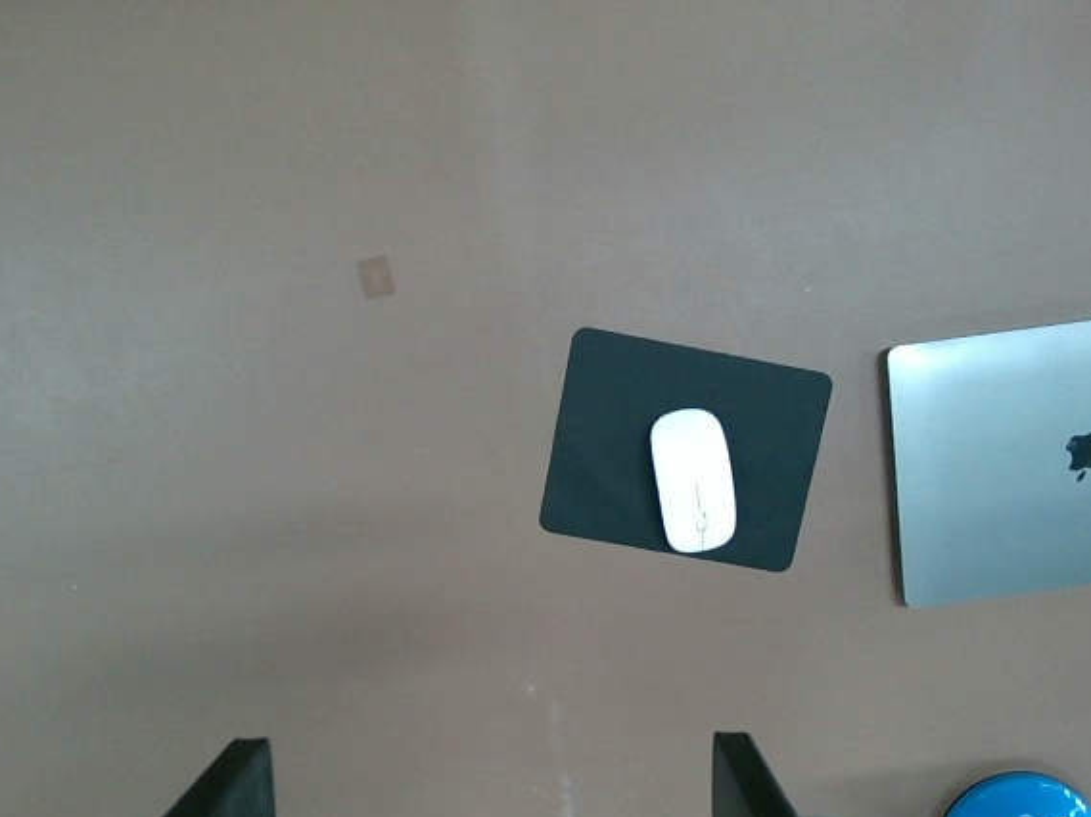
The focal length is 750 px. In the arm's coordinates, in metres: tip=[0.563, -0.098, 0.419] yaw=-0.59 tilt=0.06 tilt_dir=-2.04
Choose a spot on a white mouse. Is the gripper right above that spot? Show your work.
White mouse: pixel (693, 465)
Spot straight below the gripper: (526, 469)
Error right in the image: about 0.128 m
Error up in the image: about 0.004 m
Image right, in the arm's axes = (cos(yaw), sin(yaw)) = (cos(-0.59), sin(-0.59)) = (0.831, -0.556)
Image up, in the arm's axes = (-sin(yaw), cos(yaw)) = (0.556, 0.831)
Move = error right * image right + error up * image up = 0.128 * (0.831, -0.556) + 0.004 * (0.556, 0.831) = (0.109, -0.068) m
Target = tip + move = (0.563, -0.098) + (0.109, -0.068) = (0.672, -0.166) m
Distance to move = sqrt(0.109^2 + (-0.068)^2) = 0.128 m
Lined up (within 0.02 m)? 0.128 >= 0.02, so no
